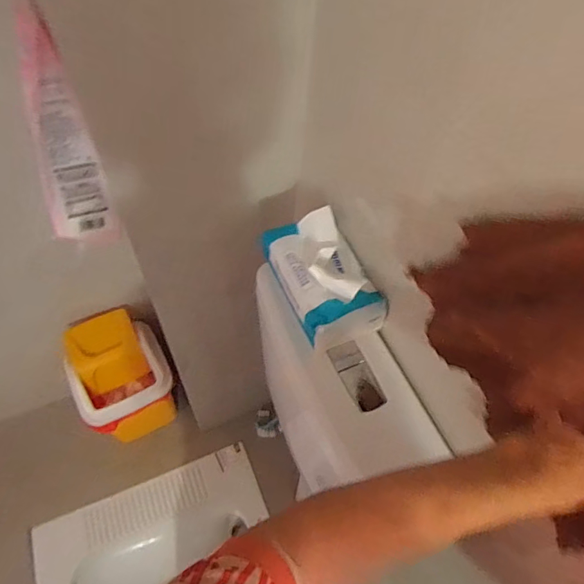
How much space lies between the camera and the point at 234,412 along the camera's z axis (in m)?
1.306

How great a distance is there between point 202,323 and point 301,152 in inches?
32.06

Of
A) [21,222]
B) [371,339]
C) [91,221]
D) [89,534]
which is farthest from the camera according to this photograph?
[89,534]

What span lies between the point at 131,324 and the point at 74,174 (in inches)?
22.38

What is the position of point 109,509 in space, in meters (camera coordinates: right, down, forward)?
(-0.491, 0.586, 1.198)

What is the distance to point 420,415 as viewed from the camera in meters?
0.473

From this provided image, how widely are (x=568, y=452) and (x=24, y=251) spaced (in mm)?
1216

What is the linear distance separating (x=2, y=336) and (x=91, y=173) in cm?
89.8

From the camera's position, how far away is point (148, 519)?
1.225m

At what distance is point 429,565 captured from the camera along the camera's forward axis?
1078 millimetres

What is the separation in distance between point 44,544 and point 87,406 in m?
0.432

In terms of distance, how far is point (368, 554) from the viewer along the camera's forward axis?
30.3 cm

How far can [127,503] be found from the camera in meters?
1.210

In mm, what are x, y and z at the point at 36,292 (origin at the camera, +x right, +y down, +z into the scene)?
(-707, 3, 1231)

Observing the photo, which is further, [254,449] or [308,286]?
[254,449]

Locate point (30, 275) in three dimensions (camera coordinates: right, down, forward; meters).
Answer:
(-0.696, -0.044, 1.185)

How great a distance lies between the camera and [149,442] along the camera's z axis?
1306 millimetres

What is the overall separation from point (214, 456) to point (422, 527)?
1.078 meters

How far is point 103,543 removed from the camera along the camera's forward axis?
1185 millimetres

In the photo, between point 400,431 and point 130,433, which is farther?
point 130,433

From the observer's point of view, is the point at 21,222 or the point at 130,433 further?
the point at 130,433

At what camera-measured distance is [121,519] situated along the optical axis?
120.4cm

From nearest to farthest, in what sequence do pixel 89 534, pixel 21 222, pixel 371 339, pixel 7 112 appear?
1. pixel 371 339
2. pixel 7 112
3. pixel 21 222
4. pixel 89 534
